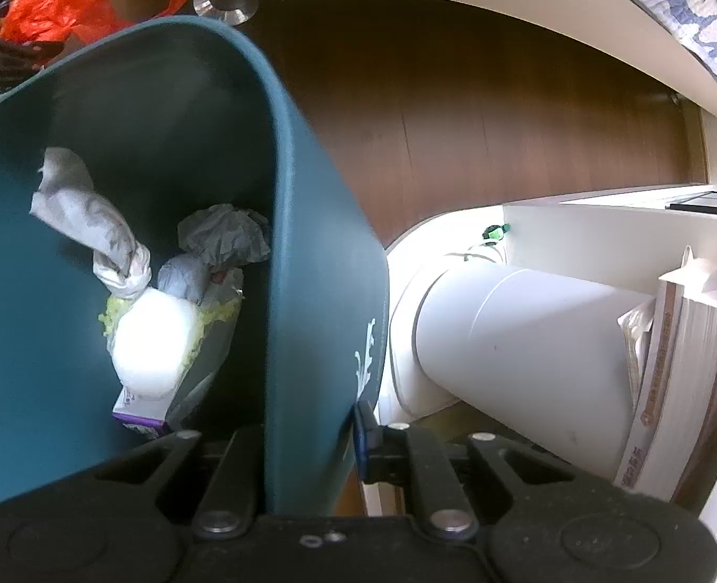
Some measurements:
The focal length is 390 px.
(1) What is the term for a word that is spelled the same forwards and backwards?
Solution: Such a word is called a palindrome.
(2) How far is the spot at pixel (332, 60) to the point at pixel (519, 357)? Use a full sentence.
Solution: Measured point to point, the spot at pixel (332, 60) and the point at pixel (519, 357) are 37.2 cm apart.
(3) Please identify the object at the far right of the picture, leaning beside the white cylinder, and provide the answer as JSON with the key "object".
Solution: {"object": "book"}
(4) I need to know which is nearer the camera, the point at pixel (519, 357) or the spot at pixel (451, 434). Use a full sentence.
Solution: Between the point at pixel (519, 357) and the spot at pixel (451, 434), the one more in the foreground is the point at pixel (519, 357).
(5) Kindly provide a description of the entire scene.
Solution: A black gripper at the bottom of the view is positioned at a blue-green bin that holds crumpled tissues or wrappers, a rounded white item and a small box. To the right, a white cylindrical object stands next to a thick book within a white surround. Brown wood-look flooring lies behind them, with a patterned fabric in the upper right corner and some bright red-orange plastic in the upper left.
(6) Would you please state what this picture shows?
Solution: The picture shows a close view from above of a black gripper at the edge of a blue-green bin containing a small amount of refuse, on a brown wood-look floor.
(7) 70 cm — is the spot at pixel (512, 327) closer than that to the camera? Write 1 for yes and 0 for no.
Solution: 1
